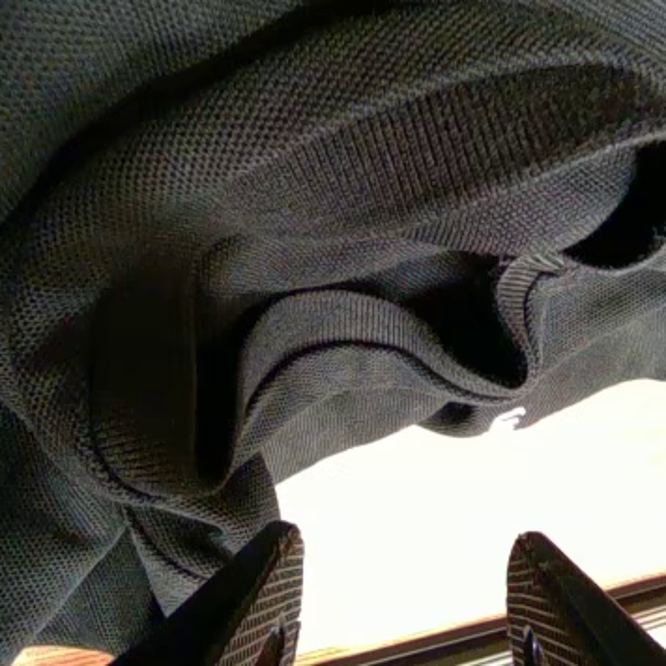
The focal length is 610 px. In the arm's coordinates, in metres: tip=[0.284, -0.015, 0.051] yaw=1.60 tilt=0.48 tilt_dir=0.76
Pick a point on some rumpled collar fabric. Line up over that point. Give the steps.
Rumpled collar fabric: pixel (277, 223)
Spot straight below the gripper: (332, 347)
Error right in the image ≈ -0.007 m
Error up in the image ≈ 0.039 m
Image right, in the arm's axes = (cos(yaw), sin(yaw)) = (cos(1.60), sin(1.60)) = (-0.029, 1.000)
Image up, in the arm's axes = (-sin(yaw), cos(yaw)) = (-1.000, -0.029)
Move = error right * image right + error up * image up = -0.007 * (-0.029, 1.000) + 0.039 * (-1.000, -0.029) = (-0.039, -0.008) m
Goal = tip + move = (0.284, -0.015) + (-0.039, -0.008) = (0.245, -0.023) m
Length of the move = sqrt((-0.039)^2 + (-0.008)^2) = 0.040 m
Already lined up (within 0.02 m)? 0.040 >= 0.02, so no
